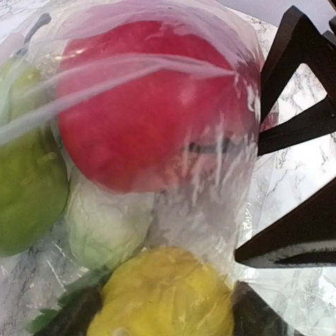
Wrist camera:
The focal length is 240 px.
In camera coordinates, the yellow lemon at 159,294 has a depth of 0.067 m.
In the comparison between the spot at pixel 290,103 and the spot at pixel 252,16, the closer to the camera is the spot at pixel 290,103.
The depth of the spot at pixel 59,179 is 0.100 m.
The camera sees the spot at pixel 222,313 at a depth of 0.067 m.
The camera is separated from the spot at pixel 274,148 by 0.119 m.
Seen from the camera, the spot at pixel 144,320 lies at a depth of 0.059 m.
